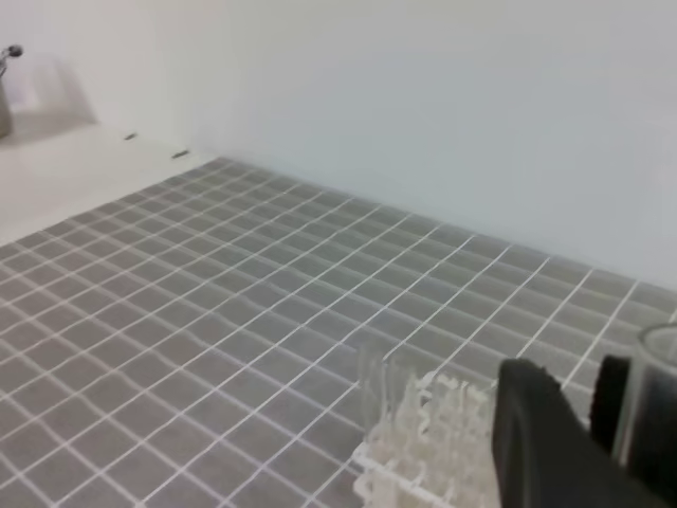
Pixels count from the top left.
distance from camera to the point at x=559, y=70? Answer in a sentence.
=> The camera is 65.7 cm from the point at x=559, y=70.
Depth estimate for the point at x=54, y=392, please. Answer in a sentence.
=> I'd say 55.2 cm.
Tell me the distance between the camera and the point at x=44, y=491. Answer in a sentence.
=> It's 46.2 cm away.
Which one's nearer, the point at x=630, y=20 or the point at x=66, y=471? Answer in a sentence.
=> The point at x=66, y=471 is closest.
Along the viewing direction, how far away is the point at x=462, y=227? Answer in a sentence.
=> The depth is 80.8 cm.
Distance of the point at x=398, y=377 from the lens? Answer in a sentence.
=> It's roughly 56.4 cm from the lens.
